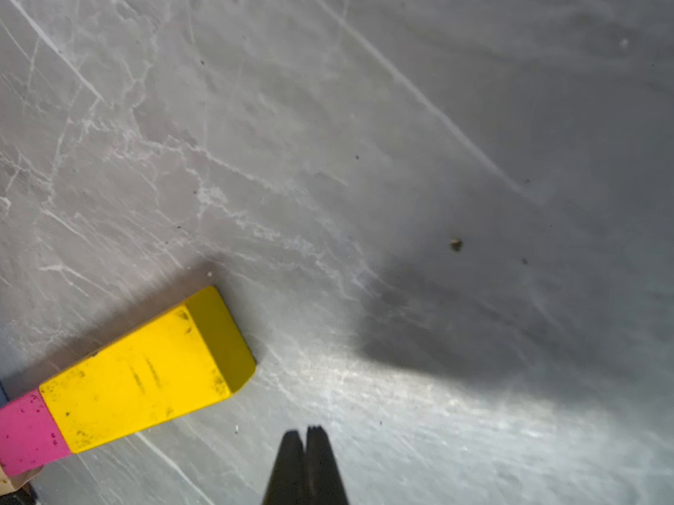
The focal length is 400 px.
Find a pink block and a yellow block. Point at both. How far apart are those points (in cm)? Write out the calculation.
Pink block: at (21, 429), depth ≈ 16.9 cm
Yellow block: at (181, 361), depth ≈ 12.2 cm
Gap in the image plane ≈ 9.2 cm
Depth gap = 16.9 - 12.2 = 4.7 cm
Total distance = sqrt(gap in the image plane^2 + depth gap^2) = sqrt(9.2^2 + 4.7^2) = 10.3 cm
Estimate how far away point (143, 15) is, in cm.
11.8
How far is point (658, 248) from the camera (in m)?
0.081
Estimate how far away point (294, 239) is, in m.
0.114
